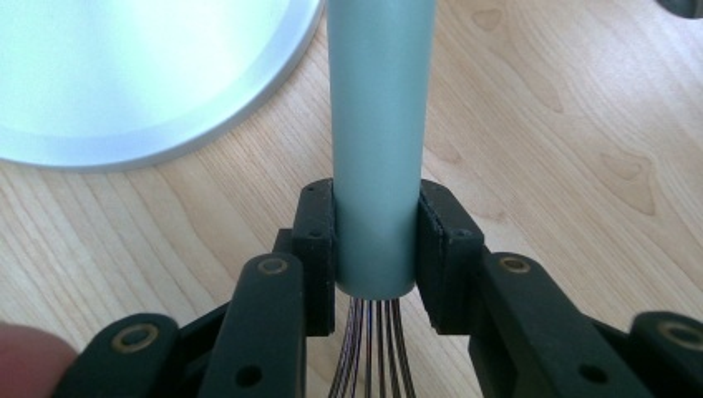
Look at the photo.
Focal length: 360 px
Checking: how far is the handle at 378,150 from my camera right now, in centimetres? Depth: 8 cm.
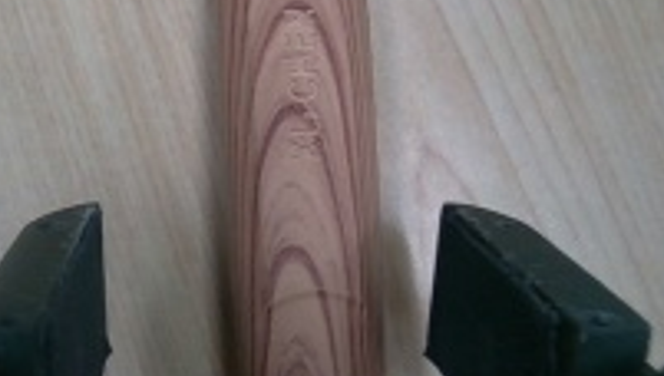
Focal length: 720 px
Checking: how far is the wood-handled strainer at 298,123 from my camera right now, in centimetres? Depth: 10 cm.
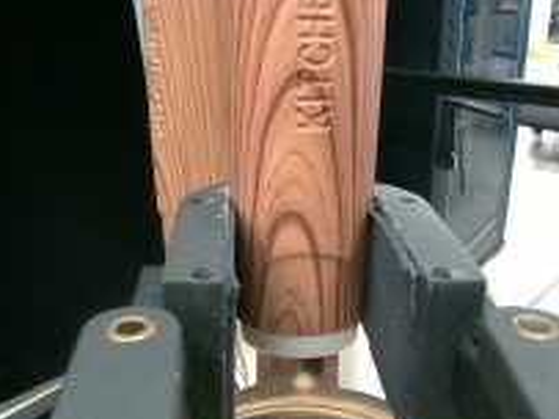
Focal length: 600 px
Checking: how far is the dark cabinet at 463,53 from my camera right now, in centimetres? Depth: 156 cm.
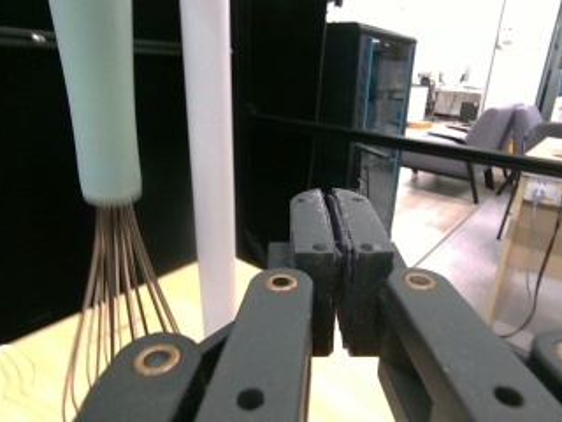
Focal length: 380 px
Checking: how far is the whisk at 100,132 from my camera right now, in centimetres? Depth: 13 cm.
